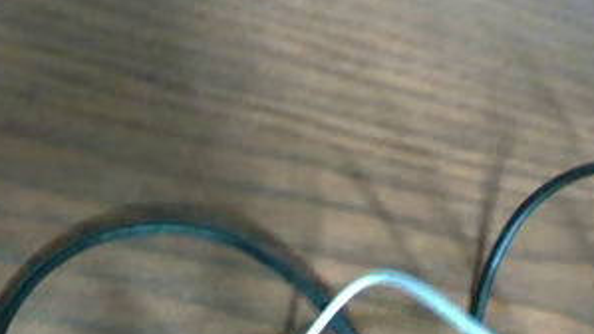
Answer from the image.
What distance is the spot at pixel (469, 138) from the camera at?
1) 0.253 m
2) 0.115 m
1) 0.253 m
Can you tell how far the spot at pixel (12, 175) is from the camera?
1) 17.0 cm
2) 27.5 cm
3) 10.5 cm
1) 17.0 cm
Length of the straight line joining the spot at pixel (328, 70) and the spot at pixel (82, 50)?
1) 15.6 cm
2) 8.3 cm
2) 8.3 cm
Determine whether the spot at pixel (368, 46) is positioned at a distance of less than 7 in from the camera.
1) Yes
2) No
2) No
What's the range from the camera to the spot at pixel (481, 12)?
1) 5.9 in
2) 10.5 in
2) 10.5 in
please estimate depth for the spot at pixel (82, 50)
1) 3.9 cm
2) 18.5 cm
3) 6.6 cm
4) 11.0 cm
2) 18.5 cm
